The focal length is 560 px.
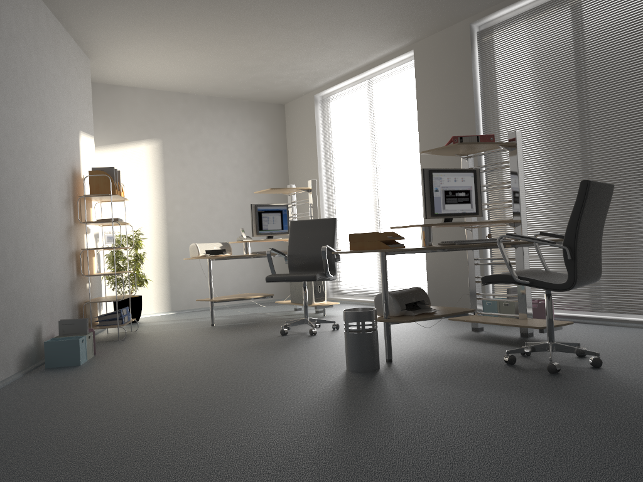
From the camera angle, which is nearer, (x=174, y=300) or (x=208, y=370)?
(x=208, y=370)

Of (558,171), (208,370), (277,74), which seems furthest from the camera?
(277,74)

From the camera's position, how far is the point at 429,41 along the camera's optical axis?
6.05 meters

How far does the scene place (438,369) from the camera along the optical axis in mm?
3324

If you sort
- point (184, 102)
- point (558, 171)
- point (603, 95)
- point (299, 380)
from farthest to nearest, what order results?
1. point (184, 102)
2. point (558, 171)
3. point (603, 95)
4. point (299, 380)

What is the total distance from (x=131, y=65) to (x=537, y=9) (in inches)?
173

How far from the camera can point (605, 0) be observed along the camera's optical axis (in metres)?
4.55

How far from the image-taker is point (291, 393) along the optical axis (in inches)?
117

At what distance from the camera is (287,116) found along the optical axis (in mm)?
8494

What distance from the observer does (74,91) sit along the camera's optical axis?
5518mm

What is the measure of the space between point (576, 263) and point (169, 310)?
18.4ft

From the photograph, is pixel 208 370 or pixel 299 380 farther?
pixel 208 370

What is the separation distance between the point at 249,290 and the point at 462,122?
3.94m

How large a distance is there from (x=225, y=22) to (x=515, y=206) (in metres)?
3.24

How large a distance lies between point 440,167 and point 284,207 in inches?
73.1

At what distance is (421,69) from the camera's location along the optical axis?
20.2ft

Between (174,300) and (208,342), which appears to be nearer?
(208,342)

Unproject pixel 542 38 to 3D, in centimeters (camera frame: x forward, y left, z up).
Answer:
(501, -199, 182)

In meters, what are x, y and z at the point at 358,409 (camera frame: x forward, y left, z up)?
(2.60, -0.17, -0.79)

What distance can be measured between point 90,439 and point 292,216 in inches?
185

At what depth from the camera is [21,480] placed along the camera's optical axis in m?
1.98

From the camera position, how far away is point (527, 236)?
123 inches

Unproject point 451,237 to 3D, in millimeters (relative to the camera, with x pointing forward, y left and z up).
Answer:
(5900, -1380, 37)
